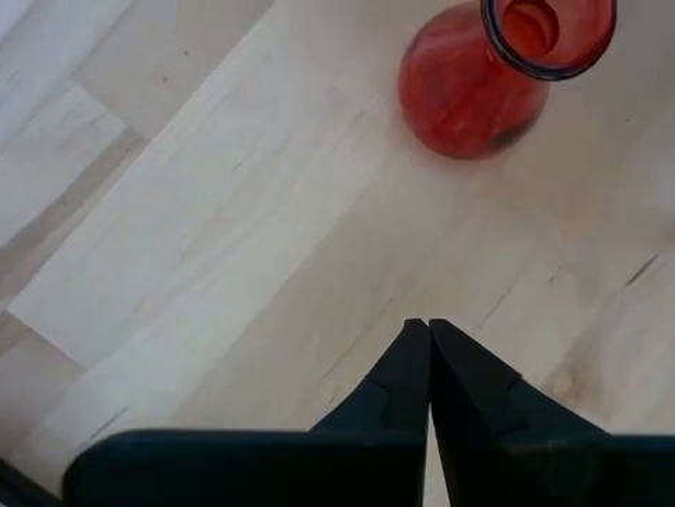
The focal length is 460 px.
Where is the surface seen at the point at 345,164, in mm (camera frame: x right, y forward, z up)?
(4, 231, 45)

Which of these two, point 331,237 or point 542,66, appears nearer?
point 542,66

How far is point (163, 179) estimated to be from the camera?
0.758ft

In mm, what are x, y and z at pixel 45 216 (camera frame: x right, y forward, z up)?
(-139, 232, 18)

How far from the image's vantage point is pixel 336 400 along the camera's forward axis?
23.7 centimetres

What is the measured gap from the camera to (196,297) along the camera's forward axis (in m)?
0.234

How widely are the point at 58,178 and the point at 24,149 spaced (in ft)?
0.064

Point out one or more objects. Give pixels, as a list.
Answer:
- red vase (498, 71)

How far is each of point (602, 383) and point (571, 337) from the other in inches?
1.30

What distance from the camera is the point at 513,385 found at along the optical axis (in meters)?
0.070

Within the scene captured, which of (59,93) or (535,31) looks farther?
(59,93)

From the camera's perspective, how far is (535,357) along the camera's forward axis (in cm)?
23.7

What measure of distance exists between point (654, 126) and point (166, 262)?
267 mm

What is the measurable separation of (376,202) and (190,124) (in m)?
0.098

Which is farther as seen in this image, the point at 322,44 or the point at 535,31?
the point at 322,44

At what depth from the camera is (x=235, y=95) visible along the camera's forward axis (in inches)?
9.02

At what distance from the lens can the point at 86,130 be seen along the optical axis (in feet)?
0.753

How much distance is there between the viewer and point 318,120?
0.230 m
